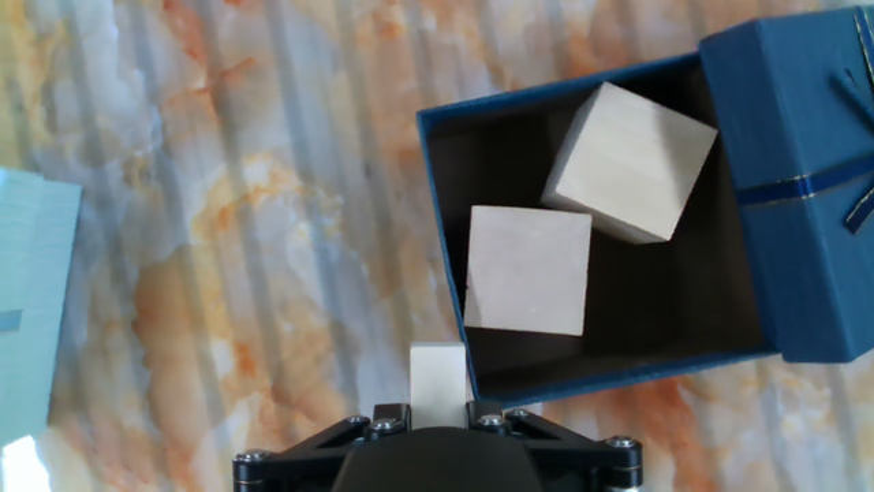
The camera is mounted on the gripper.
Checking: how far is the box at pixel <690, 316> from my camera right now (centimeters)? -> Roughly 35.8 cm
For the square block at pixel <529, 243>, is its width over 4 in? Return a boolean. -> False
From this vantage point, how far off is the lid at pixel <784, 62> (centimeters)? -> Roughly 26.5 cm
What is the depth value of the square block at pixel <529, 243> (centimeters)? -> Roughly 29.9 cm
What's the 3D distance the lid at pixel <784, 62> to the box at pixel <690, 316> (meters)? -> Roughly 0.150 m
